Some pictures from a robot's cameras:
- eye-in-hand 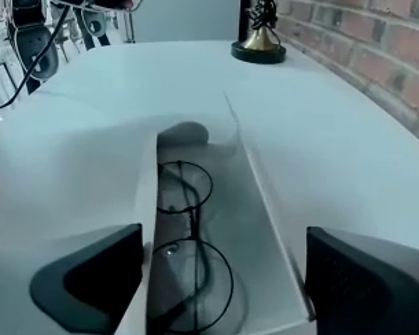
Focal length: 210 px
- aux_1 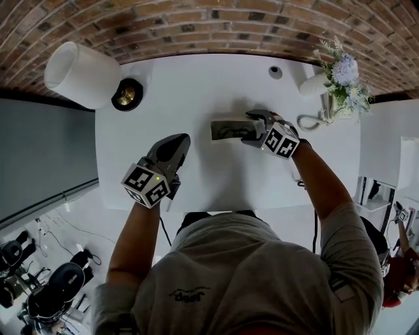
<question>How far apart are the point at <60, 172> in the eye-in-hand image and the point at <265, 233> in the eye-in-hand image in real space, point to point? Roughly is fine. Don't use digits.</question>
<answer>Twenty centimetres</answer>
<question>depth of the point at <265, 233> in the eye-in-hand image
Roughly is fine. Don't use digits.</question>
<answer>Fifteen centimetres</answer>
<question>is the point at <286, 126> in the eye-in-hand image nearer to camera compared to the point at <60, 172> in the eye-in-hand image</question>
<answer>No</answer>
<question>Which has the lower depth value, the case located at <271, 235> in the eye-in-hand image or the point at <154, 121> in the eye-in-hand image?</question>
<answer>The case located at <271, 235> in the eye-in-hand image</answer>
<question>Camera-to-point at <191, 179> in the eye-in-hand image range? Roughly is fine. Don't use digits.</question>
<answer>Eighteen centimetres</answer>
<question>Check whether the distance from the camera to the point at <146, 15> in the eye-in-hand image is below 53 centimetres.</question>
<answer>No</answer>
